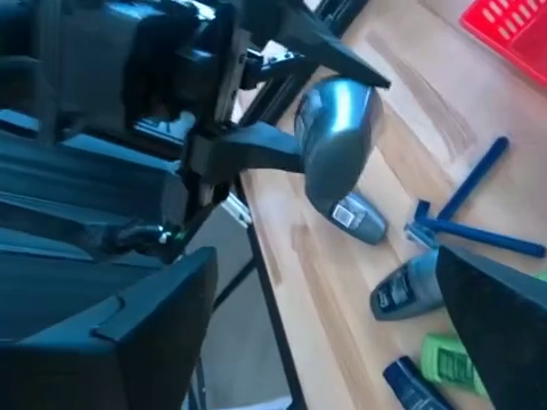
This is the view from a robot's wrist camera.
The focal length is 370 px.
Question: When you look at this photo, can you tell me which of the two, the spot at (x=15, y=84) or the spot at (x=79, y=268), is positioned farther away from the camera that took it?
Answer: the spot at (x=79, y=268)

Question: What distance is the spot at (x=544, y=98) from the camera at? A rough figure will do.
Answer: 11 inches

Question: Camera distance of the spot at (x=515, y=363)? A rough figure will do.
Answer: 3 inches

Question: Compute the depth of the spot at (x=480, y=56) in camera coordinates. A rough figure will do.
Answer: 13 inches

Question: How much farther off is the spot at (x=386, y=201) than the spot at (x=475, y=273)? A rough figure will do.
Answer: 12 inches

